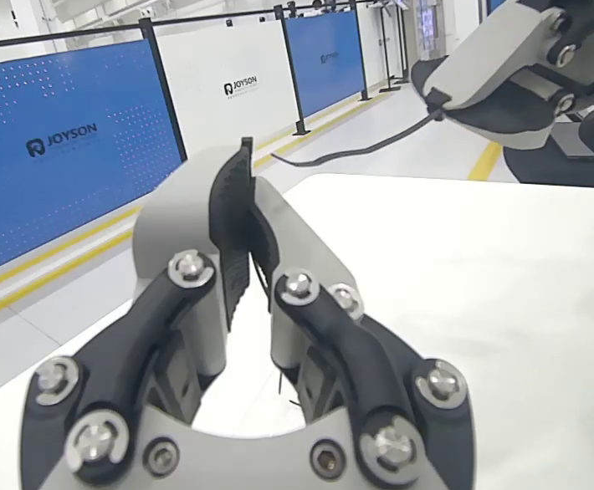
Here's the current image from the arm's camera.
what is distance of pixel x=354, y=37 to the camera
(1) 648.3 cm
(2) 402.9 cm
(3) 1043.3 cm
(2) 402.9 cm
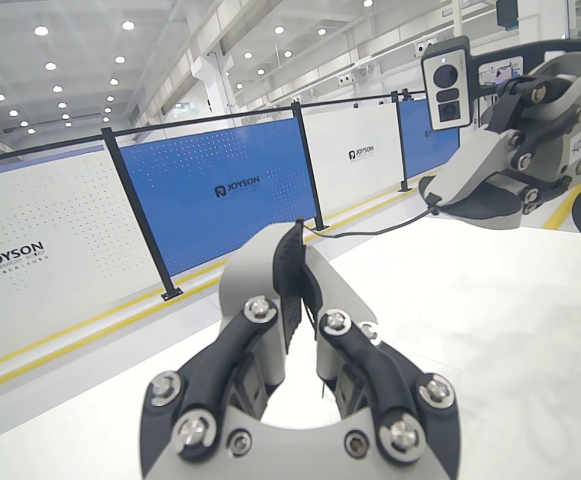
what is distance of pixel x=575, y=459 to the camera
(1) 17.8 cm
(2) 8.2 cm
(1) 17.8 cm
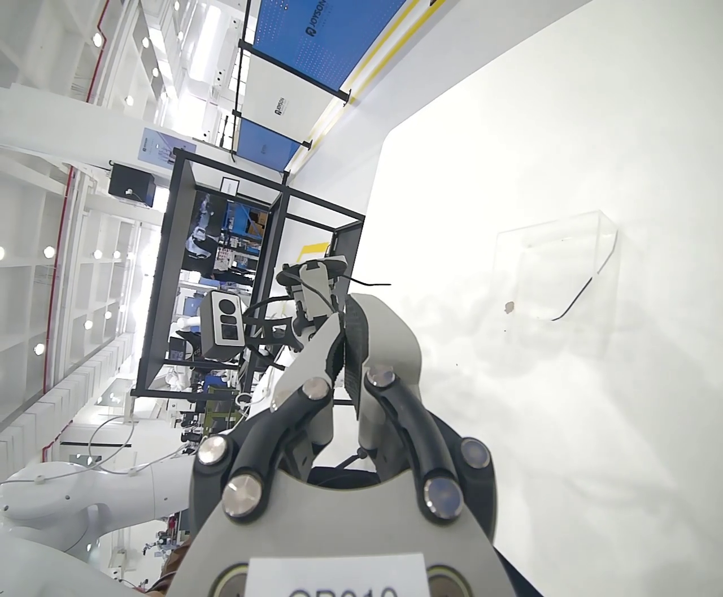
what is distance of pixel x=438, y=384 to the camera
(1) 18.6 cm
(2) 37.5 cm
(2) 37.5 cm
